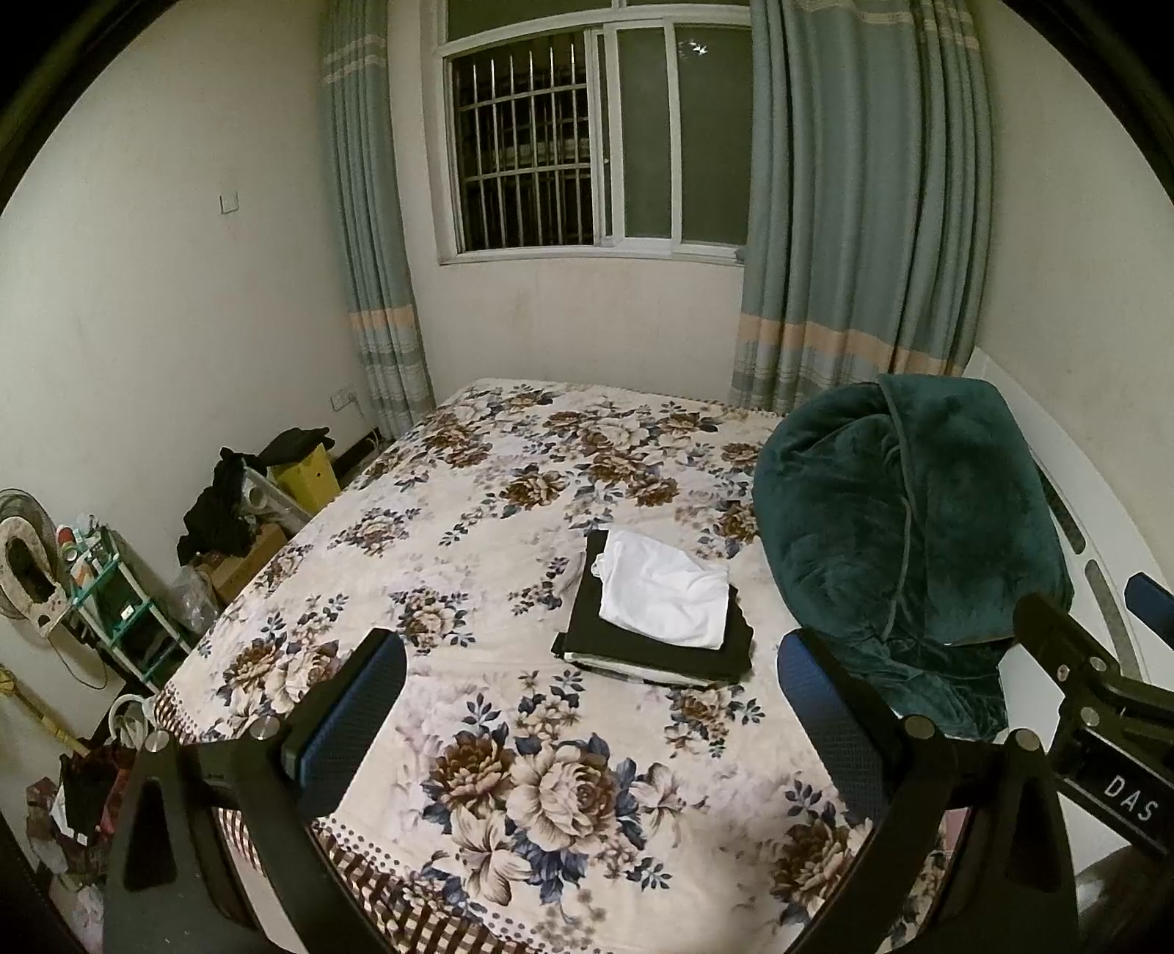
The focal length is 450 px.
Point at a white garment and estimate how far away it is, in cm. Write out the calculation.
Position in the image: (658, 594)
Endpoints: (593, 565), (726, 616)
Span in pixels = √((726 − 593)² + (616 − 565)²) = 142 px
Physical span ≈ 25.3 cm
Depth = focal length × physical span / span in pixels = 450 × 25.3 / 142 = 80.2 cm
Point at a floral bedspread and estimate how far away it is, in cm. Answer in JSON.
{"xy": [527, 800], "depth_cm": 62.9}
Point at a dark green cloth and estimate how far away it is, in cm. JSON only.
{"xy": [907, 528], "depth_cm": 83.2}
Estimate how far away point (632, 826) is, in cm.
59.5
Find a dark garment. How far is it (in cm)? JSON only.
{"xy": [588, 634], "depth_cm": 74.2}
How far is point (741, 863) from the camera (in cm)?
51.9
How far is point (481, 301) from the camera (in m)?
2.000
